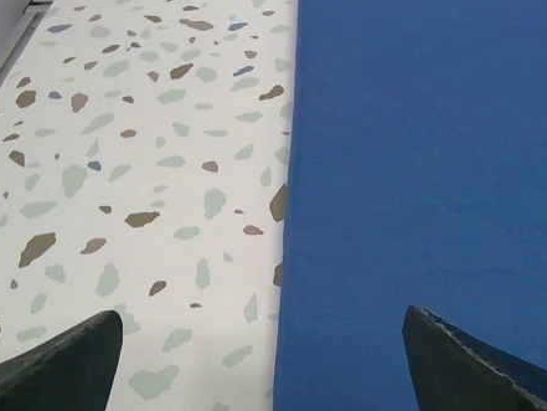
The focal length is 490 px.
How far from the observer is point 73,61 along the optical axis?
0.377 metres

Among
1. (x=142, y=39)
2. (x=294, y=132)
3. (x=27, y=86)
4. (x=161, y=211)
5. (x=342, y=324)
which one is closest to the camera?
(x=342, y=324)

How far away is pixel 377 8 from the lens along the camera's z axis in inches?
14.81

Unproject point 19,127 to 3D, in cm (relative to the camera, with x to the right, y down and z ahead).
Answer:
(-17.1, -5.2, 33.4)

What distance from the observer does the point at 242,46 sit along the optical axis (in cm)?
37.1

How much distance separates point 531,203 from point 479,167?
3.5 cm

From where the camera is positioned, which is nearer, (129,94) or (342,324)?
(342,324)

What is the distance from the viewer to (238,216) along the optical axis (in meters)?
0.269

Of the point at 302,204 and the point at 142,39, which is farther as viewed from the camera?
the point at 142,39

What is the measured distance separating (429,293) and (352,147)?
0.340ft

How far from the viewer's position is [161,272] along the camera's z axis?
250mm

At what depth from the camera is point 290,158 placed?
28.8cm

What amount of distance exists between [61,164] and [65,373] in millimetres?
225

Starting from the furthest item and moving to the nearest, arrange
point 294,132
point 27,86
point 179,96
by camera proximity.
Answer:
point 27,86 > point 179,96 > point 294,132

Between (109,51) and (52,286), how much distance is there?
20.6 cm

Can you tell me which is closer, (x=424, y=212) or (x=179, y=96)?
(x=424, y=212)

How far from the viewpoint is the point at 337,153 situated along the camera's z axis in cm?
28.7

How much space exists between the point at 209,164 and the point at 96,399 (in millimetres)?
187

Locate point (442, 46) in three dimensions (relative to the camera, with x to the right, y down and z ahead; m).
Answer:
(0.118, -0.111, 0.340)

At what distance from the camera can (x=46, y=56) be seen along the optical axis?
385 mm

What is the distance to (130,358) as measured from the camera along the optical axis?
22.1 centimetres

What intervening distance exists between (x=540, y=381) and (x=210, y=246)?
7.55 inches

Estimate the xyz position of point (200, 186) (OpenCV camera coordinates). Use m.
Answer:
(-0.042, -0.010, 0.286)
